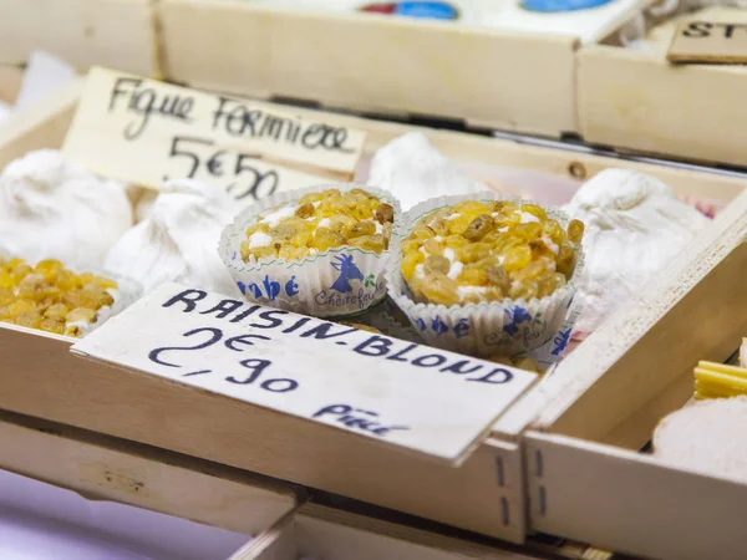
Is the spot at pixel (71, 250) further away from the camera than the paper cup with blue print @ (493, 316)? yes
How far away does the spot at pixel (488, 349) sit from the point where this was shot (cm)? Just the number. 52.3
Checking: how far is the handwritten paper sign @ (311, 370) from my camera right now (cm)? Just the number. 49.3
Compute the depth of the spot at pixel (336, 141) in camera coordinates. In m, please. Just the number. 0.710
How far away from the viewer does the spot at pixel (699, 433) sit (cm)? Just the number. 49.7
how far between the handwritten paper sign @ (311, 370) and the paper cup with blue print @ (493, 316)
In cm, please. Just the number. 6.1
